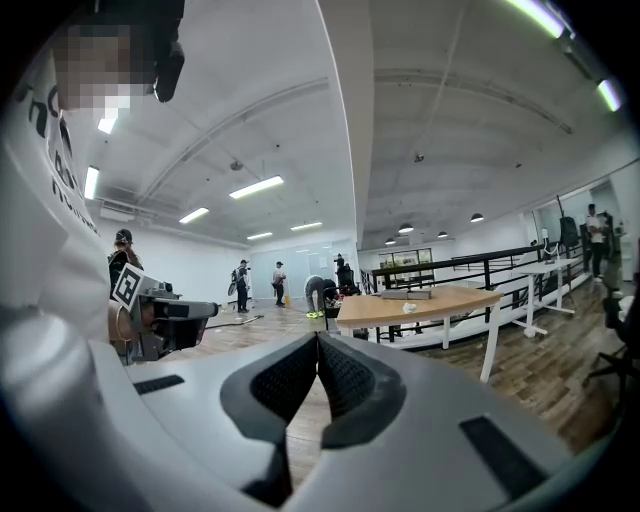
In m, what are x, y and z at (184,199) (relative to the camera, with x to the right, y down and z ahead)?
(-4.179, -1.804, 3.586)

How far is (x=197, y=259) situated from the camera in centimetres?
461.2

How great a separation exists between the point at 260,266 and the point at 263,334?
423.2cm

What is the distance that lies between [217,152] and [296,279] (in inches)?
193.55

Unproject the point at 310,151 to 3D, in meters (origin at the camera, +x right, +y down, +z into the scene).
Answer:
(-0.193, -2.312, 2.890)

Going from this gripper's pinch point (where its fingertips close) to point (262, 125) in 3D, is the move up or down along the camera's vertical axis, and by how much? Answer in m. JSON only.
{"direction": "up", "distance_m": 2.403}

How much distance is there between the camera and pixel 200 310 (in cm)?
18.6

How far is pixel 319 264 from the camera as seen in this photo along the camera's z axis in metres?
6.030

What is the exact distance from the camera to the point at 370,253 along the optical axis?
613.6cm

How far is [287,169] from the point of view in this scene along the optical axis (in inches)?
132.54

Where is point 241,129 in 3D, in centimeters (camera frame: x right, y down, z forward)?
(-140.4, -231.3, 205.7)

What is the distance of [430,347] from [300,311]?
10.829 feet

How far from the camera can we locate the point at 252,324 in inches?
122.01

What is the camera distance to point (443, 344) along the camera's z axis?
4.267ft

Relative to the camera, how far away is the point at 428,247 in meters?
5.762

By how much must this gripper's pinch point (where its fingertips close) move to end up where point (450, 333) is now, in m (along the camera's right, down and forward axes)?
(1.671, 0.912, 1.331)

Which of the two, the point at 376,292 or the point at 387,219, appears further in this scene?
the point at 387,219

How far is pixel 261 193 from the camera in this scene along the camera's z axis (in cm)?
419.0

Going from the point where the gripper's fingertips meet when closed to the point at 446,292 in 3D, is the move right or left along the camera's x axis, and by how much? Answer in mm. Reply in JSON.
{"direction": "right", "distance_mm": 1116}

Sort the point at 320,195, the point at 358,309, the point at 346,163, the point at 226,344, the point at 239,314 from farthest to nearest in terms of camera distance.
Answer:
1. the point at 320,195
2. the point at 239,314
3. the point at 346,163
4. the point at 226,344
5. the point at 358,309

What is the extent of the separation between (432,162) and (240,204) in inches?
231.95

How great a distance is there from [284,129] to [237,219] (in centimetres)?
429.5

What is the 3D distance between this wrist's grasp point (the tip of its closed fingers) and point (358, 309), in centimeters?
105.9

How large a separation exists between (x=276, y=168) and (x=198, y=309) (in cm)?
392.0

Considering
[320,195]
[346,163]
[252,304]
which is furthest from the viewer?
[252,304]

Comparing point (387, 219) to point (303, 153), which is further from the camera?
point (387, 219)
